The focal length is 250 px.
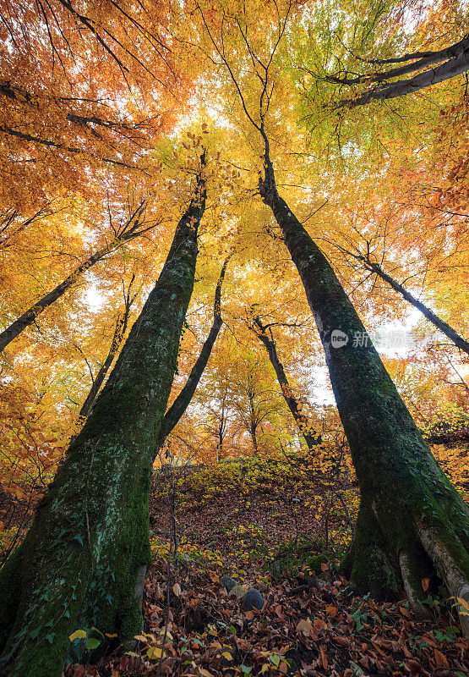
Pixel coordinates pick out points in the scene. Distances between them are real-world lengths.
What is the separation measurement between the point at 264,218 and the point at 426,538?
8.81 m

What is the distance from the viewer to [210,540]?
5609mm

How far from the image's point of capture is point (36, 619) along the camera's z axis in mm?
1466

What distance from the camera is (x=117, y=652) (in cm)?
166

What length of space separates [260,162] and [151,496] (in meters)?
11.6

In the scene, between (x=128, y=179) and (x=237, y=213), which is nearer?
(x=128, y=179)

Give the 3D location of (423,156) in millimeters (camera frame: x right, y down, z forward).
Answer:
(5396, -5167, 7234)

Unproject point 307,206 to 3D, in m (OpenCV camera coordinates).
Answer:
(2.50, -4.55, 8.73)

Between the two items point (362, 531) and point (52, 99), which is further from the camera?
point (52, 99)

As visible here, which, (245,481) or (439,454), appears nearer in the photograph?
(439,454)

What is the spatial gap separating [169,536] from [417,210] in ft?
37.4

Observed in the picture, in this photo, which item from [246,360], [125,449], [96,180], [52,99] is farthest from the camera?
[246,360]

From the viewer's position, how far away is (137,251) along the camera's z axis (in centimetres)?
1078

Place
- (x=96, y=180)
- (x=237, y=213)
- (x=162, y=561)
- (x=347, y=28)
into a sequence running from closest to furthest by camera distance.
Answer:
(x=162, y=561) < (x=347, y=28) < (x=96, y=180) < (x=237, y=213)

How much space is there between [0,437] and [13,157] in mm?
6258

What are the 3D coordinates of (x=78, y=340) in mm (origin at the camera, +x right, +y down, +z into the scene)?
(-6867, 93, 11148)

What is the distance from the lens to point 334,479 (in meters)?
6.41

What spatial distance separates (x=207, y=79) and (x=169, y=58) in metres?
1.61

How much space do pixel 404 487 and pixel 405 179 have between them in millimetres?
9046

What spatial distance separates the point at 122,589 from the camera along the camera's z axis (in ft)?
6.21

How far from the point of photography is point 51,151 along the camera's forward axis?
5680mm

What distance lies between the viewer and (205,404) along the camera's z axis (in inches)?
560

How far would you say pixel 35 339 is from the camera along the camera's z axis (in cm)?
965
